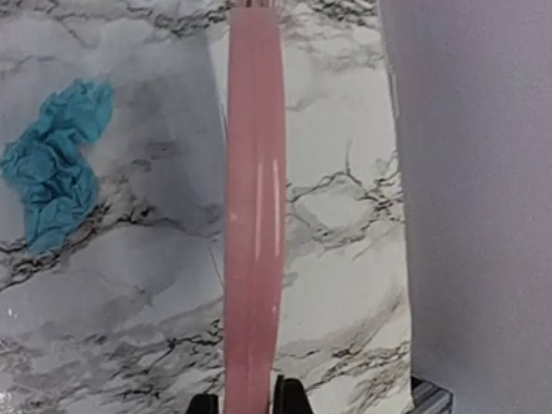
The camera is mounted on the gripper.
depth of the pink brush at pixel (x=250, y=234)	0.080 m
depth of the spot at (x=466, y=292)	0.355 m
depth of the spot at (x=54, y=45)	0.183 m
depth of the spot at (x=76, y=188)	0.187 m
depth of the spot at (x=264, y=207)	0.080 m
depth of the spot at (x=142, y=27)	0.203 m
